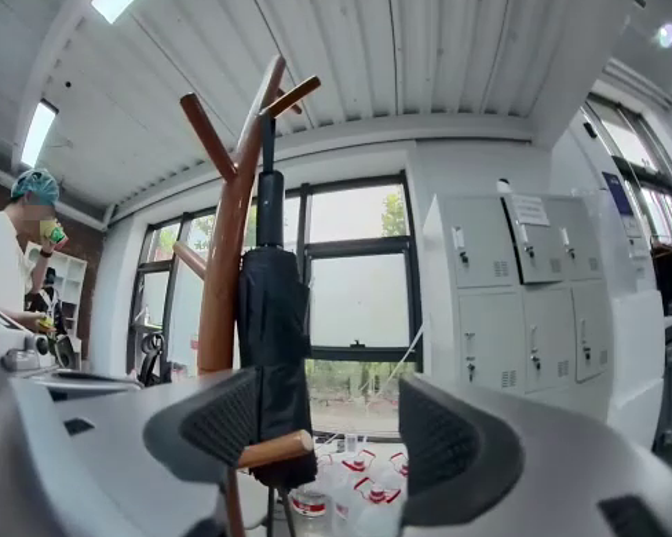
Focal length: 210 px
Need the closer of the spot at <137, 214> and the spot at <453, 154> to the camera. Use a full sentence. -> Comparing the spot at <137, 214> with the spot at <453, 154>, the nearer to the camera is the spot at <453, 154>.
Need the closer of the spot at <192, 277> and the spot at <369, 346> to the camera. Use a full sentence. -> Comparing the spot at <192, 277> with the spot at <369, 346>, the nearer to the camera is the spot at <369, 346>.
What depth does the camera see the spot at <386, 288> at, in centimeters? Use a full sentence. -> The spot at <386, 288> appears at a camera distance of 156 cm.
